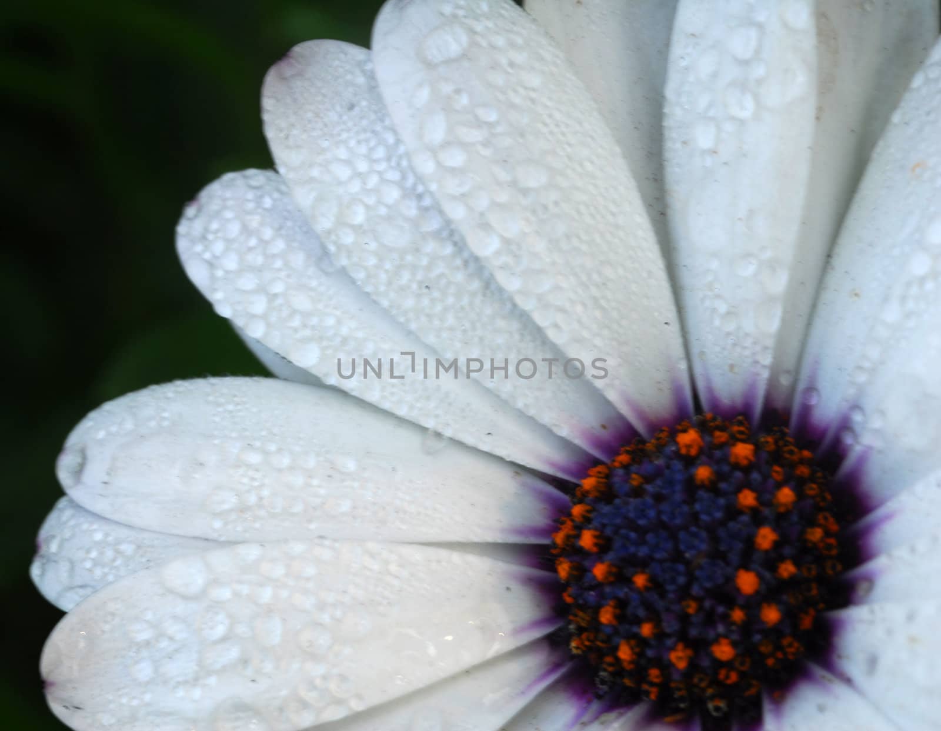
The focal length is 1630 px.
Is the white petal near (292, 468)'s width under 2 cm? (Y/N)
Y
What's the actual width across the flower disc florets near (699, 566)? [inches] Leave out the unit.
0.5
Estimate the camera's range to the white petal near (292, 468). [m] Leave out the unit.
0.076
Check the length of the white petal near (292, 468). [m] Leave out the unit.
0.024
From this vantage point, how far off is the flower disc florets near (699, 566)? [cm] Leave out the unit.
7.2
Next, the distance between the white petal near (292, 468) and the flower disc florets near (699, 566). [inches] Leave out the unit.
0.8
